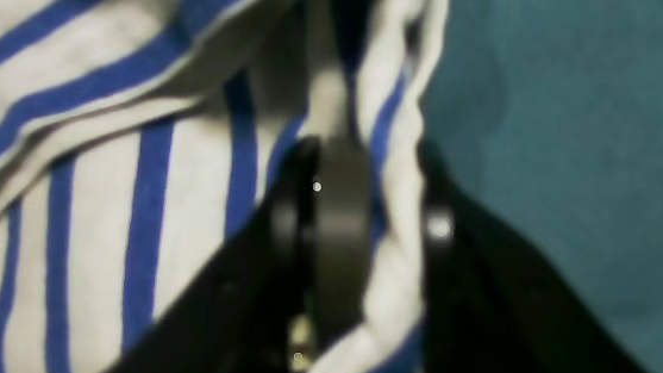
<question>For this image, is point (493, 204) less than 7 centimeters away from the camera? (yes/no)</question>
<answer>No</answer>
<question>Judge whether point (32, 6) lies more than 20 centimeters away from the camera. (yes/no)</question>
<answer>No</answer>
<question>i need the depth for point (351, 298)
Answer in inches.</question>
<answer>~3.6 inches</answer>
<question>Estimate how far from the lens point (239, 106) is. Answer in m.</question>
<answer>~0.118 meters</answer>
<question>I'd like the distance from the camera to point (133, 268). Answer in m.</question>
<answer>~0.120 meters</answer>
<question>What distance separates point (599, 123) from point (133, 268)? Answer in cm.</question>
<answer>~8.4 centimeters</answer>
